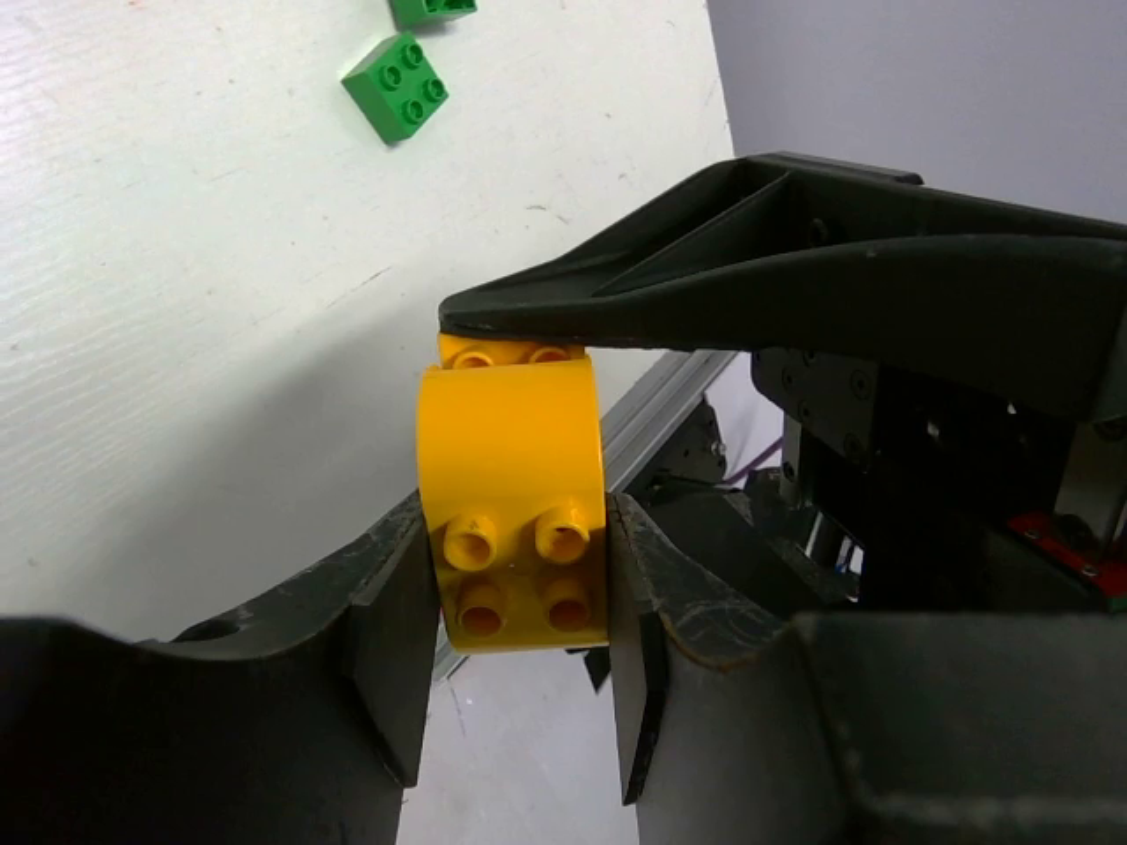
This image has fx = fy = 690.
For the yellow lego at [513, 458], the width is 33mm.
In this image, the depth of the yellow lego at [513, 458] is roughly 123mm.
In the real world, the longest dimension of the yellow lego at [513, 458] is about 64mm.
